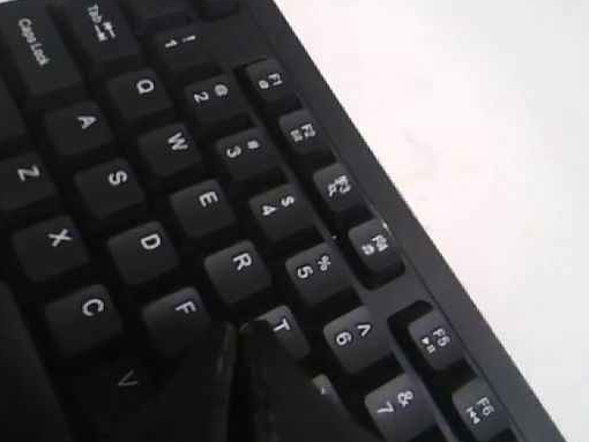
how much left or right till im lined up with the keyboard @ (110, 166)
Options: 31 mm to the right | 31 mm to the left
31 mm to the left
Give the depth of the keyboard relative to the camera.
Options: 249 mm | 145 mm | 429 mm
145 mm
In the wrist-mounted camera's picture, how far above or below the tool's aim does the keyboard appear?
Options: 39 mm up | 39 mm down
39 mm up
